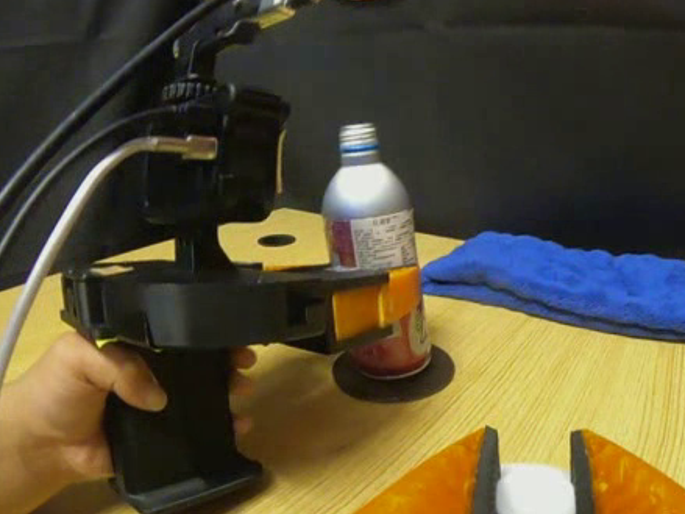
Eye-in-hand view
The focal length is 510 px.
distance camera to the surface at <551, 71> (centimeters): 53.2
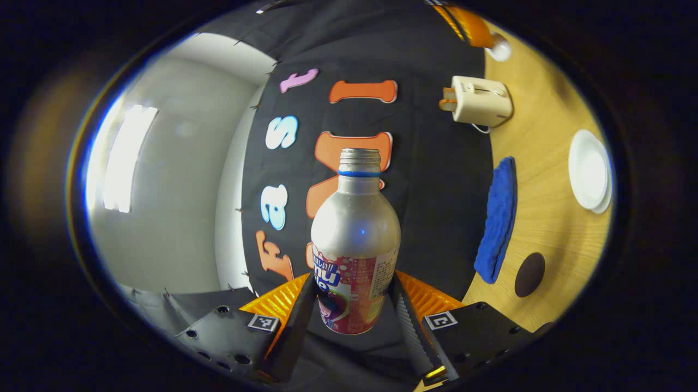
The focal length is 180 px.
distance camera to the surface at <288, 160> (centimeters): 80.4
